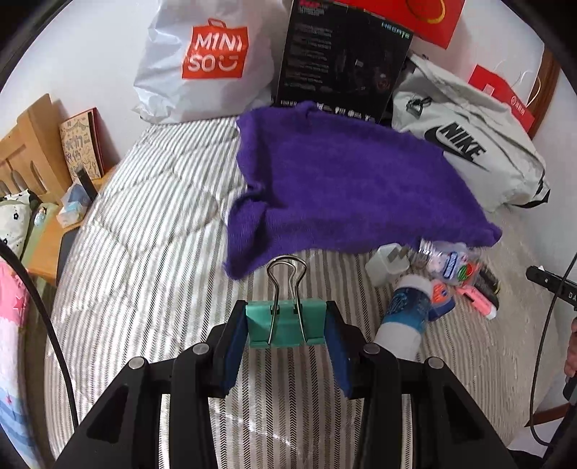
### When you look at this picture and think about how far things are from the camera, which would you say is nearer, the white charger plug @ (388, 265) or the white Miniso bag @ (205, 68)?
white charger plug

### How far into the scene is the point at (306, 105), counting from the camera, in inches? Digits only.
10.9

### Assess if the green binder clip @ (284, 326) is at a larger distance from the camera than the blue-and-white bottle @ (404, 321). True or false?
false

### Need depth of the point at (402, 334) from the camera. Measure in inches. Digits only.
5.1

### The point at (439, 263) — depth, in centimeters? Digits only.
17.9

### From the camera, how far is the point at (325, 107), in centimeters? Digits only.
34.8

